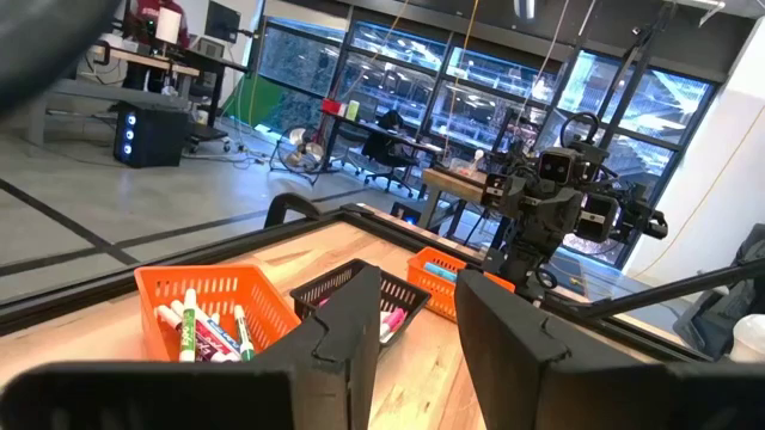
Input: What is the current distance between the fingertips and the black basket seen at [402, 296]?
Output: Roughly 392 millimetres.
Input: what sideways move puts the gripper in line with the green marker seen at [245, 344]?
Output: Left by 130 millimetres.
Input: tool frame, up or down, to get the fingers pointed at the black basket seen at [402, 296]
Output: Down.
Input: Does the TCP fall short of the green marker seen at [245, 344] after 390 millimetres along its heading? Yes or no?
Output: No.
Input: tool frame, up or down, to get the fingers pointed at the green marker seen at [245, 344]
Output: Down.
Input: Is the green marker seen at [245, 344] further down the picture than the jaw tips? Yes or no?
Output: Yes.
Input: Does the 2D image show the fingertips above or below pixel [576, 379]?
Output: Above.
